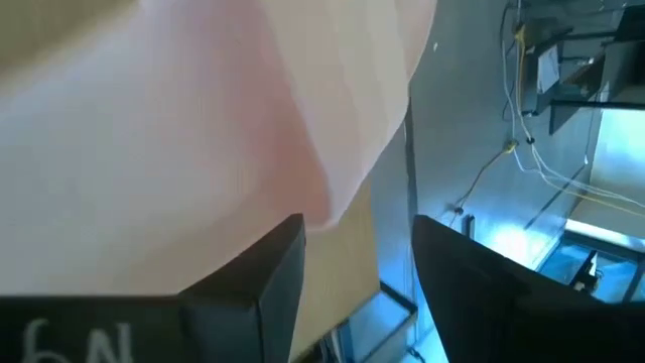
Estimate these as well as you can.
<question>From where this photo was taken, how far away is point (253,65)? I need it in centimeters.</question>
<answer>Its depth is about 29.1 centimeters.</answer>
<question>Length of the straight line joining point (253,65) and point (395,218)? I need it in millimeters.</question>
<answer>Roughly 1754 millimeters.</answer>
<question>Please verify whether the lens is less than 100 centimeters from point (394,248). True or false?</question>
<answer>false</answer>
